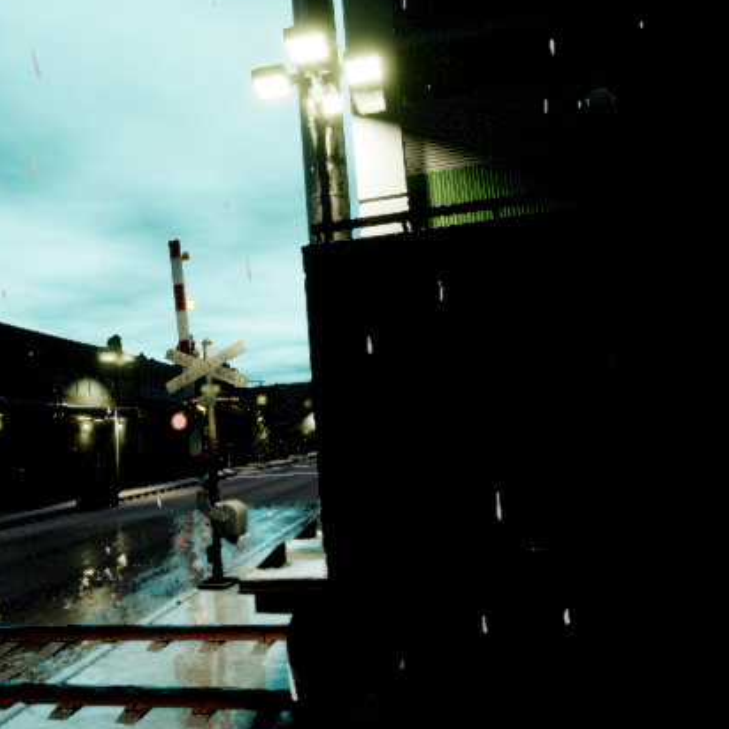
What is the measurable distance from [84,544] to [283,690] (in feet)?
54.8

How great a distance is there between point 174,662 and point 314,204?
911 cm

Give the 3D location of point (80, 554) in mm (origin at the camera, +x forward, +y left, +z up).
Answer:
(17508, 9184, -6125)

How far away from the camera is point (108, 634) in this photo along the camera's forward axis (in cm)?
853

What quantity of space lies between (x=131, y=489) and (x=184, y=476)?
10921 mm

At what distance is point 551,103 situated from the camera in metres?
11.2

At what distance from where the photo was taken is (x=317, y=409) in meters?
5.85

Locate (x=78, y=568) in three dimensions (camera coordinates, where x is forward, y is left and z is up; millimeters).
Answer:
(15324, 8091, -5762)

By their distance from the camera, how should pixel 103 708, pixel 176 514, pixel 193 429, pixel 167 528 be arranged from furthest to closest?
pixel 176 514
pixel 167 528
pixel 193 429
pixel 103 708

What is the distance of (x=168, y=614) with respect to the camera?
31.8 feet

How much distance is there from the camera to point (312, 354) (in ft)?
19.4

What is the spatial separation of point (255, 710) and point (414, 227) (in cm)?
856

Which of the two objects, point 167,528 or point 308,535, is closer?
point 308,535

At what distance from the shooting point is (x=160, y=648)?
8.00 metres

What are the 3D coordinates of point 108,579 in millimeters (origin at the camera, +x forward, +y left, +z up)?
(13822, 6508, -5444)

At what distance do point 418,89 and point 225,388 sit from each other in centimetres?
6504

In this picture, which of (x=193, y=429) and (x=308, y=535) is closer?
(x=308, y=535)

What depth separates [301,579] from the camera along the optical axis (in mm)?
5709

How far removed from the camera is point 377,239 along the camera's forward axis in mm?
5927

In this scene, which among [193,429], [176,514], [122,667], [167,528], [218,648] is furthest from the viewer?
[176,514]

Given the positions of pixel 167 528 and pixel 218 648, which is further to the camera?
pixel 167 528

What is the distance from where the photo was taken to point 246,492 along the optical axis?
36350mm

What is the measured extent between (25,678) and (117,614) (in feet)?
11.5
